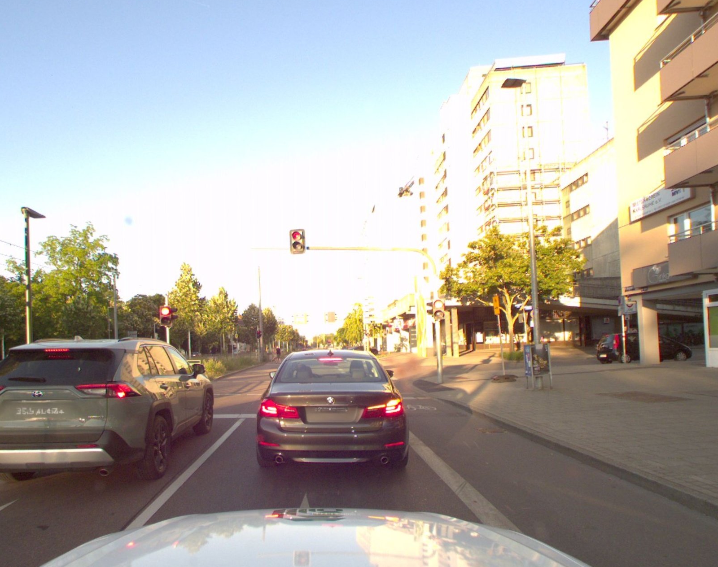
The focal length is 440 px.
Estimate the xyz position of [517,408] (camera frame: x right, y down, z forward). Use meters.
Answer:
(3.19, 2.57, 9.21)

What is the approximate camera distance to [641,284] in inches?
736

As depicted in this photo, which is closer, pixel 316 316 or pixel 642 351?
pixel 642 351

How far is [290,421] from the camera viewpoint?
4.46 meters

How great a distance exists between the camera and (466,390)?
13.5 m

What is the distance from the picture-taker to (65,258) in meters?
58.2

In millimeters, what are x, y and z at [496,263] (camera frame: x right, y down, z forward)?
(9462, -1194, 33018)

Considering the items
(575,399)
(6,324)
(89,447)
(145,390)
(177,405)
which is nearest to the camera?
(89,447)

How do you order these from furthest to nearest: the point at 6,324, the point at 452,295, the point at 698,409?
1. the point at 452,295
2. the point at 6,324
3. the point at 698,409

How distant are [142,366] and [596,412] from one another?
7.82m

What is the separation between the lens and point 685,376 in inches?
529

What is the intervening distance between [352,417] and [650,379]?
12040 mm

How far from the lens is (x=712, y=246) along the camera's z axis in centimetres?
1398

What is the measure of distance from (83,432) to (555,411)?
26.9ft

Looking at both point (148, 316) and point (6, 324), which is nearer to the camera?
point (6, 324)

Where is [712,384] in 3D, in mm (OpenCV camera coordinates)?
(8375, 2490, 11519)

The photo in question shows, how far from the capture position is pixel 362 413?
178 inches

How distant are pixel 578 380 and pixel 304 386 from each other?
1229 cm

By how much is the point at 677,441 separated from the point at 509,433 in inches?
86.7

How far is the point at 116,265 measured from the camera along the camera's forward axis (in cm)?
6439

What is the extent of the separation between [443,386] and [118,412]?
40.7 feet

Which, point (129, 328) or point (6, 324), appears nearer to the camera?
point (6, 324)

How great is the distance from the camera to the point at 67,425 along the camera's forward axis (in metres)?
3.79
